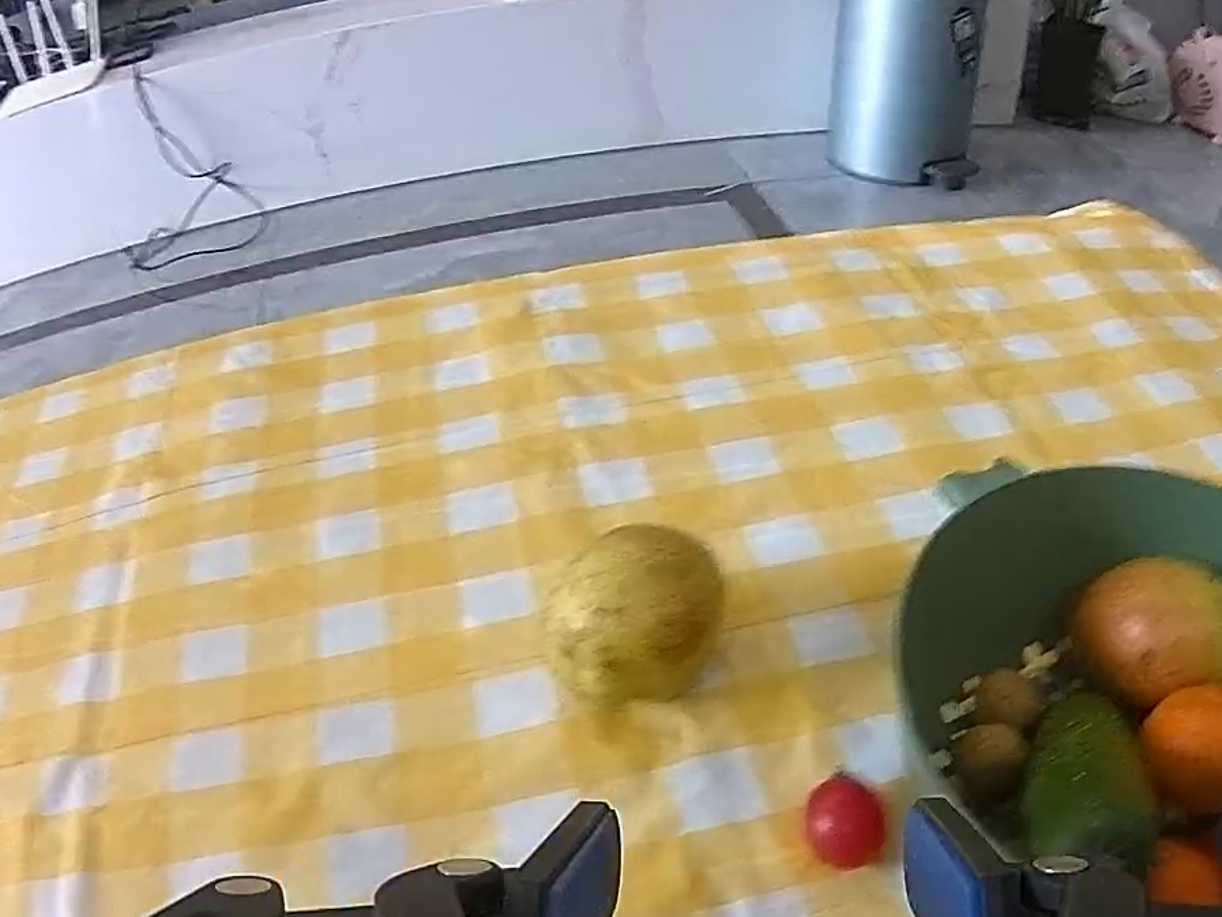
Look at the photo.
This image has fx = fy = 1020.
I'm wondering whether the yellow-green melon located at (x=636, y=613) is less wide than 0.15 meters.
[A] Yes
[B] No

[A] Yes

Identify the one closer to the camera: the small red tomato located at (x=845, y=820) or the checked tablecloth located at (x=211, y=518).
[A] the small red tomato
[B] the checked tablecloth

[A] the small red tomato

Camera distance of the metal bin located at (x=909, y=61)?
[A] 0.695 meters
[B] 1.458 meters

[B] 1.458 meters

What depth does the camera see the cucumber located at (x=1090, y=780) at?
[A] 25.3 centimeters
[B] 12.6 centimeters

[A] 25.3 centimeters

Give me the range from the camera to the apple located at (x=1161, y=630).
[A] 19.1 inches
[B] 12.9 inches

[B] 12.9 inches

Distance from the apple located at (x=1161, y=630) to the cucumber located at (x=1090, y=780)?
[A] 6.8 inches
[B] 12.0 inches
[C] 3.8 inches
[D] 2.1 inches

[C] 3.8 inches

